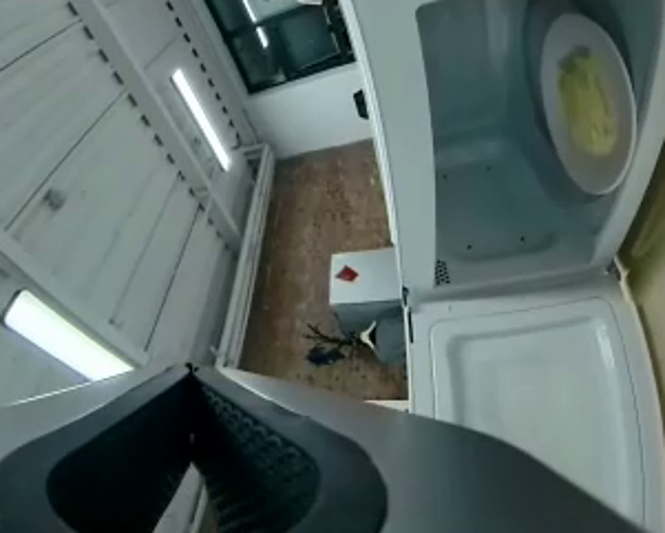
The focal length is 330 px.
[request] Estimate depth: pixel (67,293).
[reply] Roughly 1.52 m.
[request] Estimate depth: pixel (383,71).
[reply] Roughly 0.18 m from the viewpoint.
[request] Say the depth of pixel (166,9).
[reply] The depth is 2.81 m.
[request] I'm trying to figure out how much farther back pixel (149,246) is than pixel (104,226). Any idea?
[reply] Around 0.49 m, I think.
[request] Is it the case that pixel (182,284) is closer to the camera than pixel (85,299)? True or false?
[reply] False.
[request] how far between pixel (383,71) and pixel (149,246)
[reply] They're about 2.73 m apart.
